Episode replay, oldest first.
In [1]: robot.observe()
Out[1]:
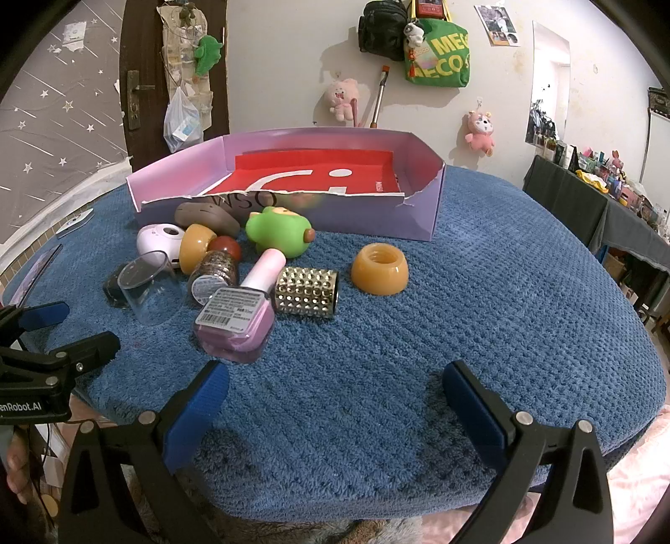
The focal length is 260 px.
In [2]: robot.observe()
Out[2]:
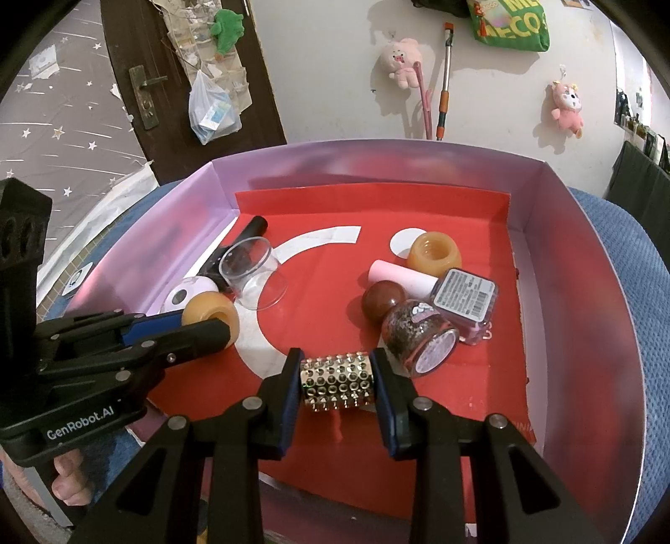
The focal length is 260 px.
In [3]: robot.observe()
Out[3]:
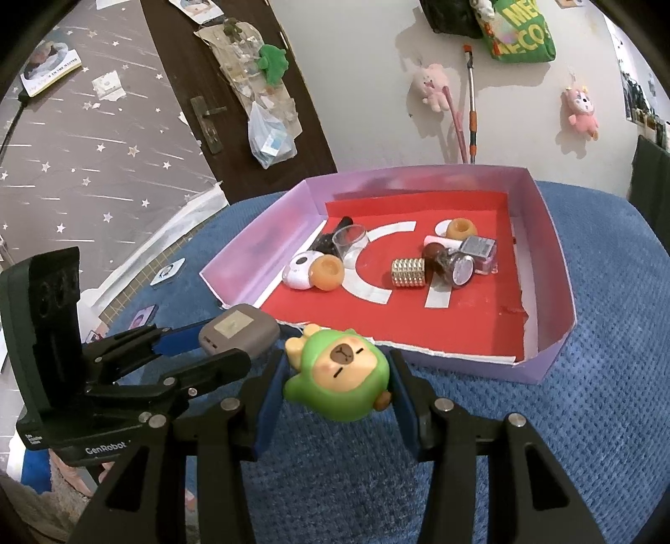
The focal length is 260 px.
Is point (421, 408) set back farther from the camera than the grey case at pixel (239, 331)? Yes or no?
No.
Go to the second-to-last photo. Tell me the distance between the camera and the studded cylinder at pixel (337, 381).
4.0in.
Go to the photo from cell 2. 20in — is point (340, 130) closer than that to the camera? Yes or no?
No.
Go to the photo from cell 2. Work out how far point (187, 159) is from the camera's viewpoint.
28.9in.
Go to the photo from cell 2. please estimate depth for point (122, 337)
4.2in.
